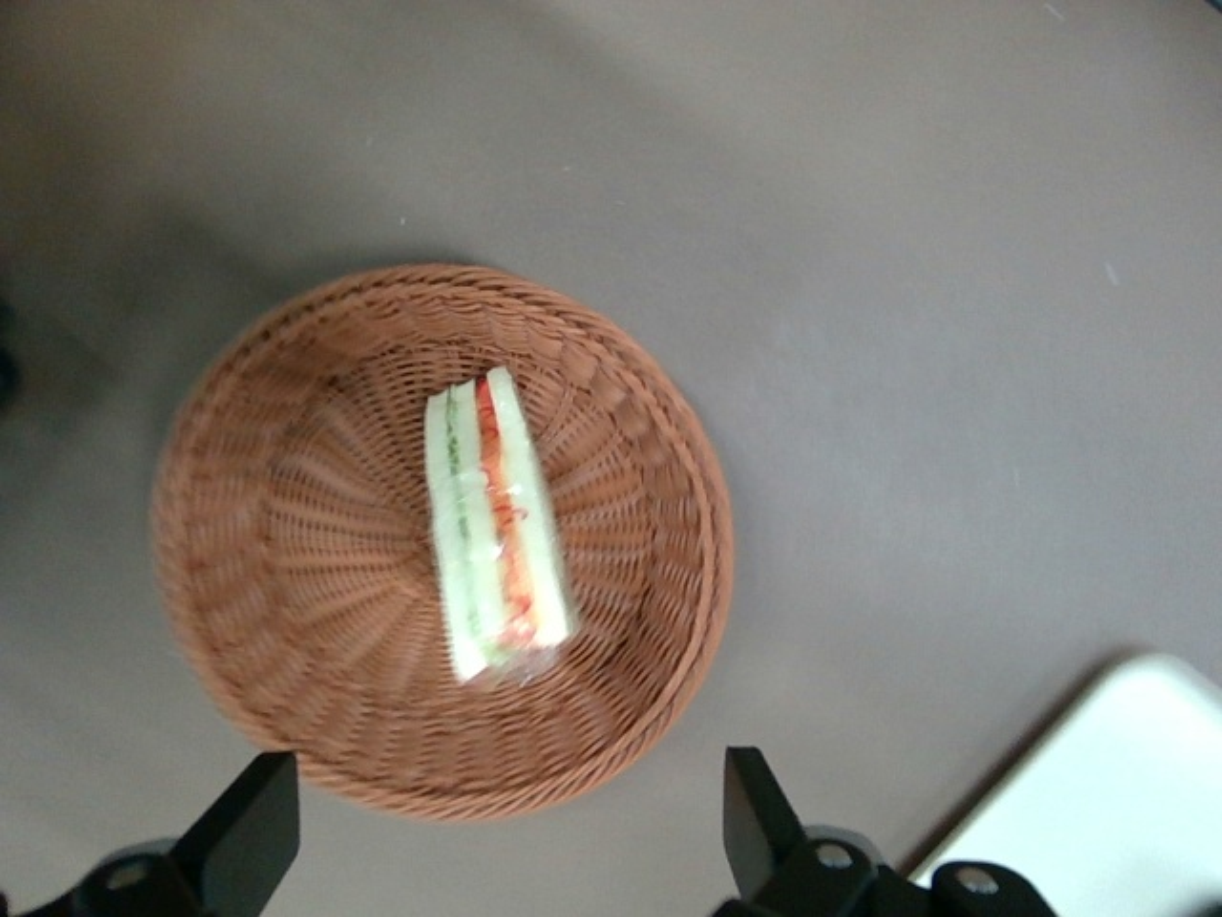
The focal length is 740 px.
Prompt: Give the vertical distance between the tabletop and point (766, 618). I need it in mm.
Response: 0

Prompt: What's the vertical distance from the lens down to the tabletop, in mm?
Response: 415

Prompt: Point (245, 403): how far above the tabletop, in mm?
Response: 41

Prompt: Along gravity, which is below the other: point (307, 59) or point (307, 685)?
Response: point (307, 59)

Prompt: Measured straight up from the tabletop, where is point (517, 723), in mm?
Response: 20

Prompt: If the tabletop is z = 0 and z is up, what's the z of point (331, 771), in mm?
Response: 52

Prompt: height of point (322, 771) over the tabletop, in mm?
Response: 54

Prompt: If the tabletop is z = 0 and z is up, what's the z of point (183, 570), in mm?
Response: 51

